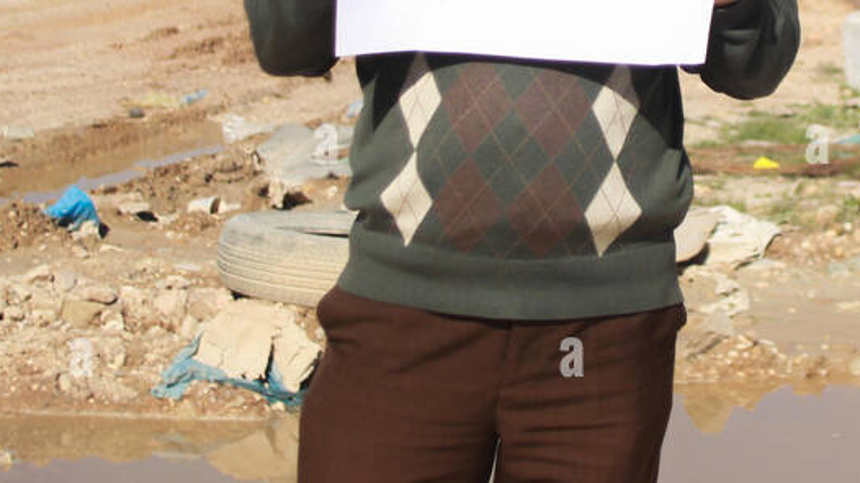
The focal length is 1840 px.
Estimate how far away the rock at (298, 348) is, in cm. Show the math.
Edges: (306, 326), (276, 382)
True size ≈ 20.9 cm
Size in pixels = √((306 − 276)² + (382 − 326)²) = 64 px
Distance from the camera = focal length × true size ÷ size in pixels = 1840 × 20.9 ÷ 64 = 600.9 cm
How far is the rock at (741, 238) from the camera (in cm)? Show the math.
Edges: (717, 219), (779, 235)
True size ≈ 26.6 cm
Size in pixels = √((779 − 717)² + (235 − 219)²) = 64 px
Distance from the camera = focal length × true size ÷ size in pixels = 1840 × 26.6 ÷ 64 = 764.8 cm
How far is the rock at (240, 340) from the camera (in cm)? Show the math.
Edges: (252, 301), (227, 376)
True size ≈ 26.7 cm
Size in pixels = √((252 − 227)² + (376 − 301)²) = 79 px
Distance from the camera = focal length × true size ÷ size in pixels = 1840 × 26.7 ÷ 79 = 621.9 cm
